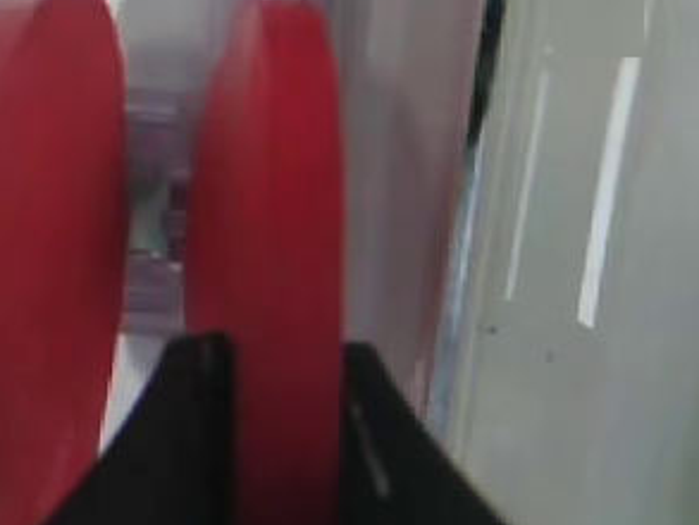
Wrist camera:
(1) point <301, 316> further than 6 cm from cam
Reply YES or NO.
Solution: YES
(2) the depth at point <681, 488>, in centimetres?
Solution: 19.6 cm
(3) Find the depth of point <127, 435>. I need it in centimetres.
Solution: 9.7 cm
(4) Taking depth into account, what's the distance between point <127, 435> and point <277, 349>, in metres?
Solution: 0.015 m
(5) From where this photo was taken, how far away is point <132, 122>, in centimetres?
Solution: 16.7 cm
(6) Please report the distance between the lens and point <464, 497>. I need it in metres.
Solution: 0.090 m
